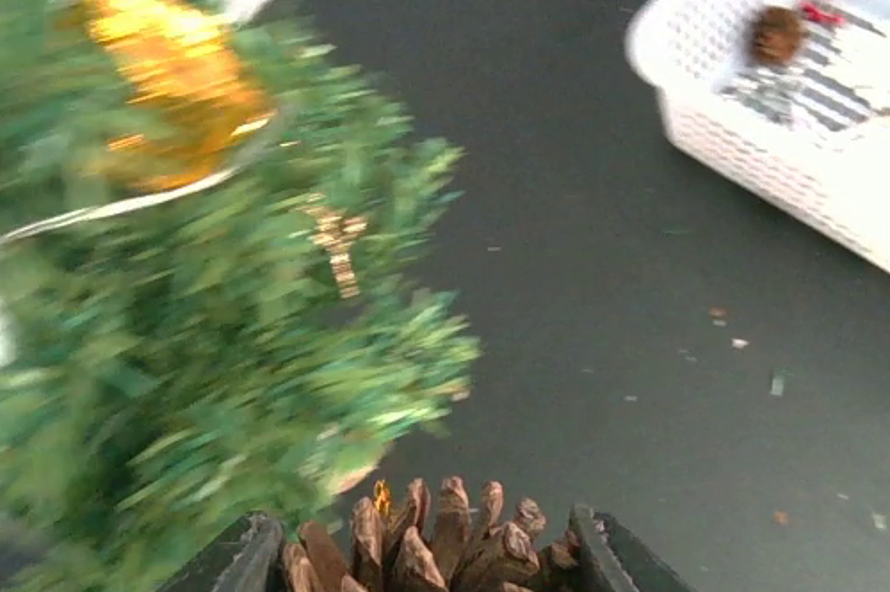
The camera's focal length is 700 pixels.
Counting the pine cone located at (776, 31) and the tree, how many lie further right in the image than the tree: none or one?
One.

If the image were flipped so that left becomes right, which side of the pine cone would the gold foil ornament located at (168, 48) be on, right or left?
Right.

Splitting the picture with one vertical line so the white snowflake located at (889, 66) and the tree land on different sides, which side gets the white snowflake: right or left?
Right.

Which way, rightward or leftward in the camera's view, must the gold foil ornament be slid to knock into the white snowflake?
Rightward.

